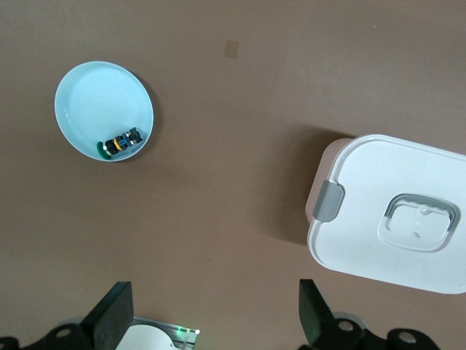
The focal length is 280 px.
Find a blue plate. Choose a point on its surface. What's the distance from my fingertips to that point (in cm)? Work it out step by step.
Where the fingertips would meet: at (217, 284), depth ≈ 16.4 cm
Blue plate: at (103, 101), depth ≈ 54.0 cm
Forward = object depth − fingertip depth = 54.0 − 16.4 = 37.6 cm
Right of the fingertips ≈ -24.5 cm
Down from the fingertips ≈ -20.9 cm
Total distance = √(forward² + right² + down²) = √(37.6² + (-24.5)² + (-20.9)²) = 49.5 cm
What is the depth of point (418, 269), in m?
0.472
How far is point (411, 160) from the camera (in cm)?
41.9
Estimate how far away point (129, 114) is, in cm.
54.7
